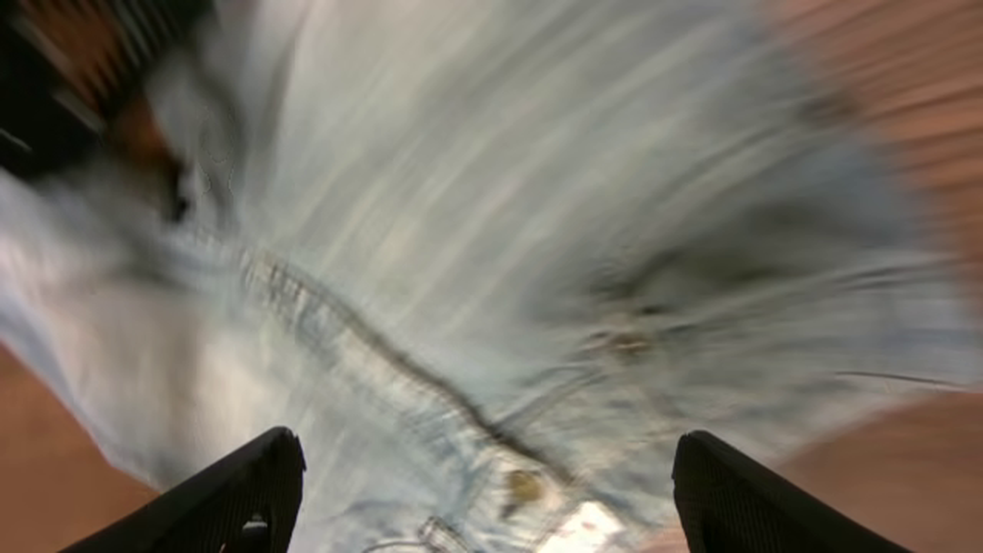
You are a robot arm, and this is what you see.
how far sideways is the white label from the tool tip For the white label: 50 millimetres to the right.
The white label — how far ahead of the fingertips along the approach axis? 96 millimetres along the approach axis.
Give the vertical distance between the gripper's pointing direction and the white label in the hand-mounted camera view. About 138 millimetres down.
